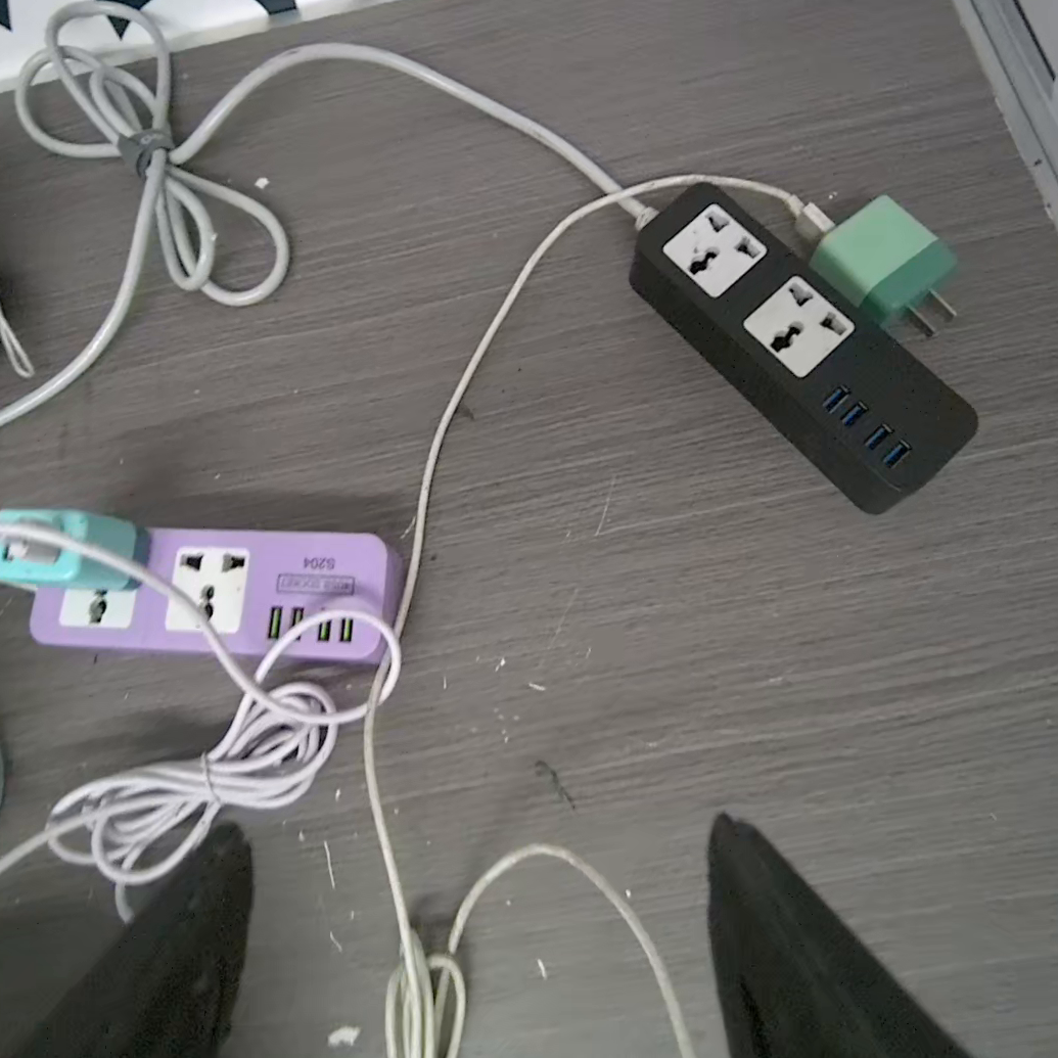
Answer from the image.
1. What horizontal direction, left or right, takes the green adapter seen at <883, 259> to the purple power strip seen at <224, 593> in this picture?
left
2. Would you say the green adapter seen at <883, 259> is narrower than 3 inches? Yes or no?
Yes
3. Horizontally in the photo, is the path from the teal adapter seen at <52, 561> to the green adapter seen at <883, 259> to the right or to the left?
right
4. Could you work out how the purple power strip seen at <224, 593> must move to reach the black power strip seen at <809, 342>, in terms of the camera's left/right, up/down and forward/back? (Unit: inches) No need to be exact. Positive means right and up and forward.
(10, 4, 0)
5. Direction in the image for moving the purple power strip seen at <224, 593> to the green adapter seen at <883, 259>? Answer up or down.
up
6. Does the teal adapter seen at <52, 561> need to move down or up in the image so that it reaches the black power strip seen at <809, 342>?
up
